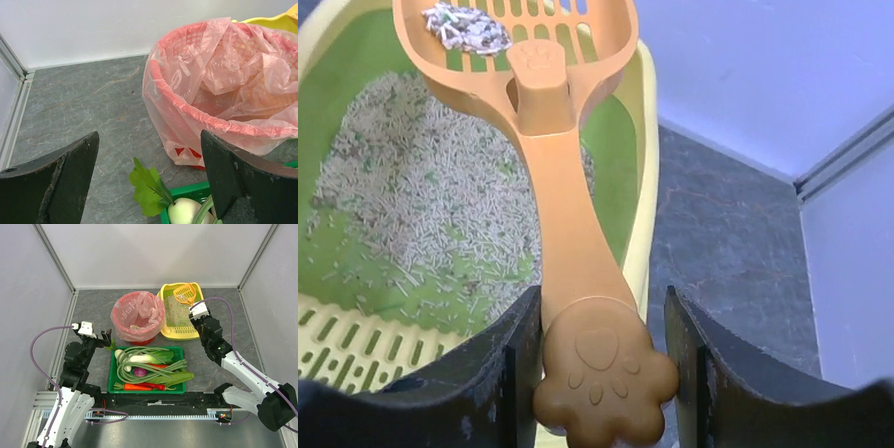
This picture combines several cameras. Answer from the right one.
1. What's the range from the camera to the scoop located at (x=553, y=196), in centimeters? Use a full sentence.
Looking through the camera, the scoop located at (x=553, y=196) is about 15.0 cm away.
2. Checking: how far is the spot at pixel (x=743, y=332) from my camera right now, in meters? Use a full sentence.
The spot at pixel (x=743, y=332) has a depth from the camera of 0.469 m.
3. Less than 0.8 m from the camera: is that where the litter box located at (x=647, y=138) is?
yes
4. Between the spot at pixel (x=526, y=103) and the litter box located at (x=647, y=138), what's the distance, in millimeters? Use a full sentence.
The vector from the spot at pixel (x=526, y=103) to the litter box located at (x=647, y=138) has a length of 200 mm.
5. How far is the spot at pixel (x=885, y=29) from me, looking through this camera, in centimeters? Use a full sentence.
The z-distance from the camera to the spot at pixel (x=885, y=29) is 48.5 cm.
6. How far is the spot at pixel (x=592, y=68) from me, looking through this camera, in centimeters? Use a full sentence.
The camera sees the spot at pixel (x=592, y=68) at a depth of 18.3 cm.
